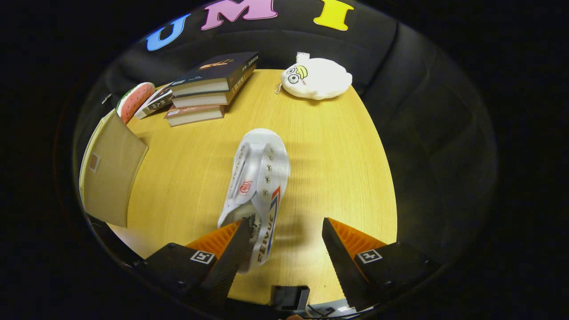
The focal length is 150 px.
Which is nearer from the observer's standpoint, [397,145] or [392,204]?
[392,204]

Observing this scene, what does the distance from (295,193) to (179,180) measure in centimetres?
23.1

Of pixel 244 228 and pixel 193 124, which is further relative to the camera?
pixel 193 124

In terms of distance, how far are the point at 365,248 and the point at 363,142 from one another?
28.9 centimetres

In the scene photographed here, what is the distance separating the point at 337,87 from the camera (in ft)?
1.069

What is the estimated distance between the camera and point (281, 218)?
21.1cm

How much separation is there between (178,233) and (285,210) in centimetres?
20.5

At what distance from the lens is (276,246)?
0.609ft

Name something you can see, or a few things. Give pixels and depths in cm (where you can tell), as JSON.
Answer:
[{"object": "table", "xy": [338, 151], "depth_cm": 28.5}, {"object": "white shoe", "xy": [256, 190]}]

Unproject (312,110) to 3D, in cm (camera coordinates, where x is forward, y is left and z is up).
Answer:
(35.4, -6.2, 16.8)

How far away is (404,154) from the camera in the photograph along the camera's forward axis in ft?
1.948

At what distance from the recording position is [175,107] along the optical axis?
0.885ft

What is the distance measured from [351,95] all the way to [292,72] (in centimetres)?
23.6

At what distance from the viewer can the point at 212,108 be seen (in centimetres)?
28.5

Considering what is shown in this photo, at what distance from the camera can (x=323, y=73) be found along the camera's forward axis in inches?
11.72

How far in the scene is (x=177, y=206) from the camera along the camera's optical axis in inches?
7.98

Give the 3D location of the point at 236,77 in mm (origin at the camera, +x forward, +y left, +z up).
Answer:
(257, 119, 231)

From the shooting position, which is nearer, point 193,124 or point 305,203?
point 305,203
